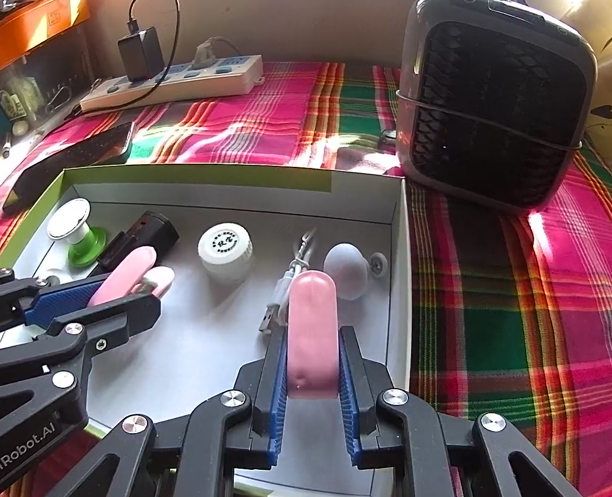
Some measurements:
Point (x=154, y=317) sits 132 millimetres from the camera.
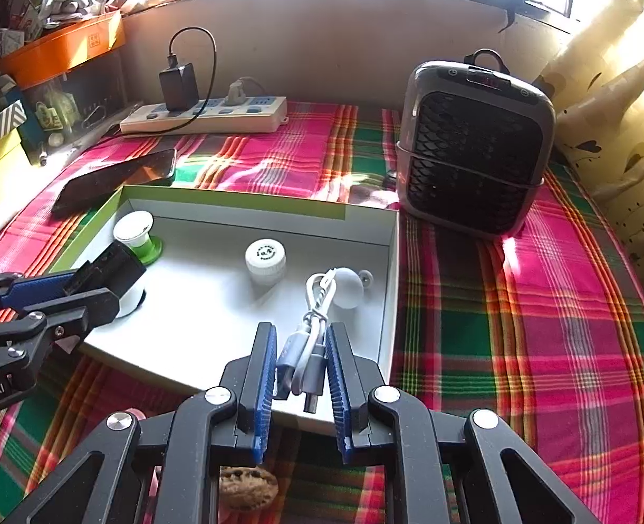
Point (x=406, y=364) sits 184 millimetres from the camera.
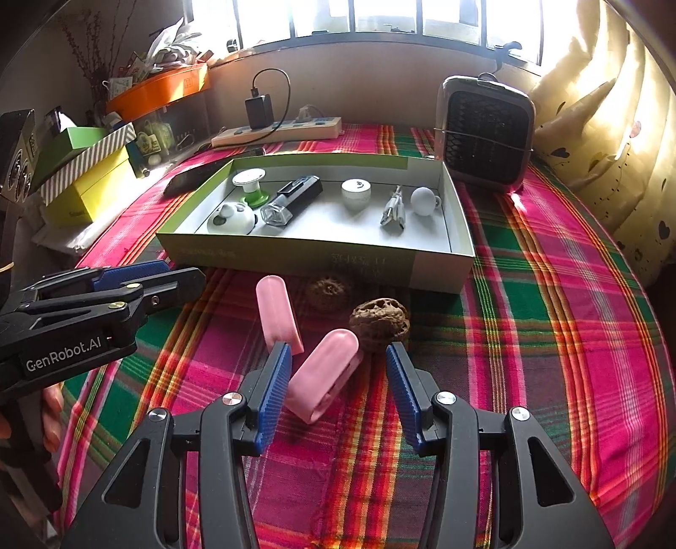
Point (x=389, y=149) sits 355 millimetres from the camera.
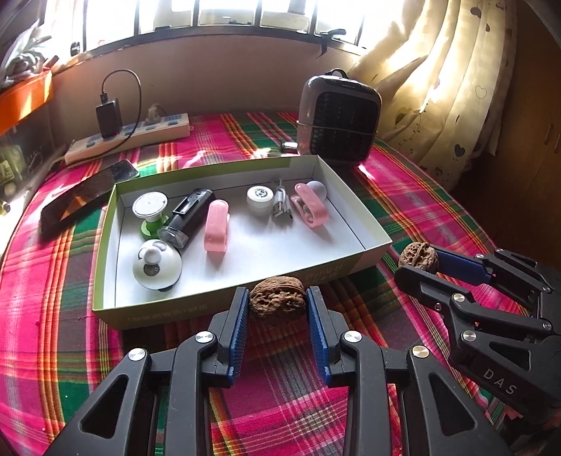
Point (x=301, y=341) sits 149 millimetres from the camera.
